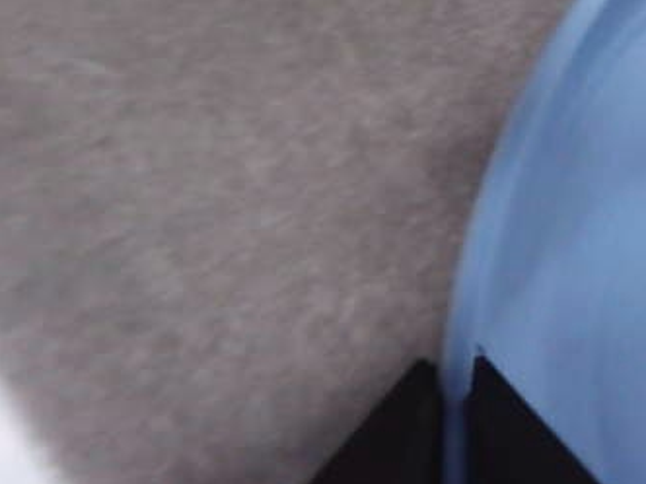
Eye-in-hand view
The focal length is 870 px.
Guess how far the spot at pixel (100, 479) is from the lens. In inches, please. Close to 6.9in.
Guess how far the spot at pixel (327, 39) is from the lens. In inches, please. Close to 6.7in.
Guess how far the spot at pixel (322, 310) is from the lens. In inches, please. Close to 6.8in.
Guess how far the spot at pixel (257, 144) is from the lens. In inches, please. Close to 6.7in.
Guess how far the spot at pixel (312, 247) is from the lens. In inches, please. Close to 6.8in.
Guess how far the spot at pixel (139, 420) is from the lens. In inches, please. Close to 6.9in.
